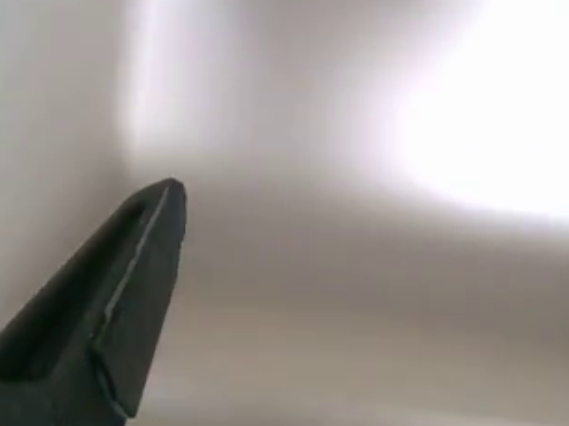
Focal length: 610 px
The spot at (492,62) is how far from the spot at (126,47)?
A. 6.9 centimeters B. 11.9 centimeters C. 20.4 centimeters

C

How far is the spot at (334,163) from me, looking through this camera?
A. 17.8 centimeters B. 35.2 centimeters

B

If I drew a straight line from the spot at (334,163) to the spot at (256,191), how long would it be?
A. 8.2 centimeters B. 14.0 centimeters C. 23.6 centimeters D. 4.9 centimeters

D

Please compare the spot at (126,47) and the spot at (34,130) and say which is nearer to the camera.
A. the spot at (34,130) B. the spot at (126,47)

A

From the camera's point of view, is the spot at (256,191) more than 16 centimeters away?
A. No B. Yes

B

